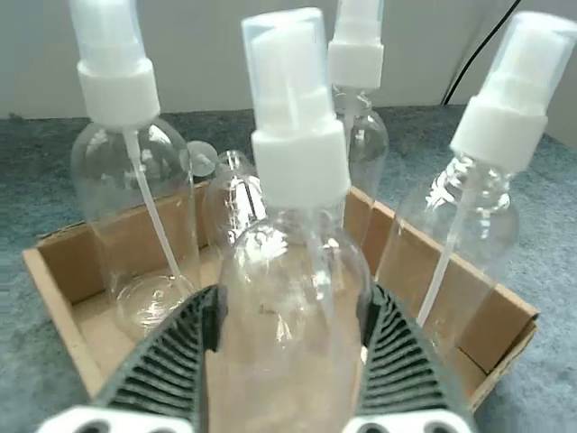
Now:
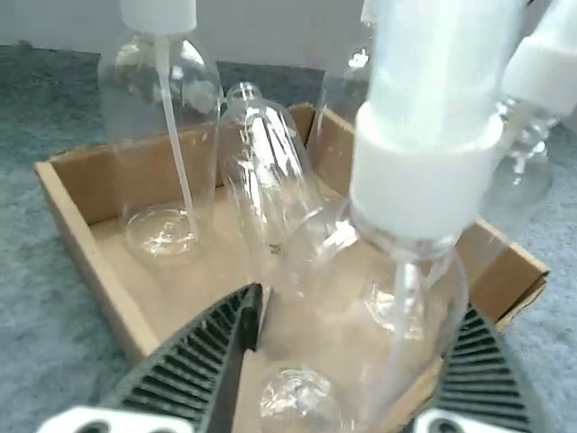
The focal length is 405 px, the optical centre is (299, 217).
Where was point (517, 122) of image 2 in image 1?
[476, 180]
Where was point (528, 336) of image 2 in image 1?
[529, 378]
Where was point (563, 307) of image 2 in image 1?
[563, 341]
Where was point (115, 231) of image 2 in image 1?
[107, 306]
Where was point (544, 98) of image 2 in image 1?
[497, 157]
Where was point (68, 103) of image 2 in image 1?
[58, 174]
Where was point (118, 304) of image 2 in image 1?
hidden
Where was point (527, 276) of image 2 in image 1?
[517, 320]
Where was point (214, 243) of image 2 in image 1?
hidden
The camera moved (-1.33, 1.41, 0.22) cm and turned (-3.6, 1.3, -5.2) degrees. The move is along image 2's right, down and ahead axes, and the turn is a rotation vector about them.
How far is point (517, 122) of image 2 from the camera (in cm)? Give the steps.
Same point in image 1: (476, 180)
Lens distortion: small
With the camera's turn undone = (476, 180) rotated by (3.6, -1.3, 5.2) degrees = (470, 170)
Parallax in y = 170 - 122 = 48 px
Pixels from centre = 170 - 217 = -47 px
Depth = (focal length · move down - pixels from centre · move ahead) / parallax = (405 · 1.41 - (-47) · 0.22) / 48 = (571.05 - (-10.34)) / 48 = 581.39 / 48 = 12.1 cm
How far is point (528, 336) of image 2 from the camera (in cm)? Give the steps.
Same point in image 1: (529, 378)
Lens distortion: small
With the camera's turn undone = (529, 378) rotated by (3.6, -1.3, 5.2) degrees = (498, 366)
Parallax in x = 498 - 528 = -30 px
Pixels from centre = 498 - 299 = 199 px
Depth = (focal length · move right - pixels from centre · move ahead) / parallax = (405 · (-1.33) - 199 · 0.22) / (-30) = (-538.65 - 43.78) / (-30) = -582.43 / (-30) = 19.4 cm
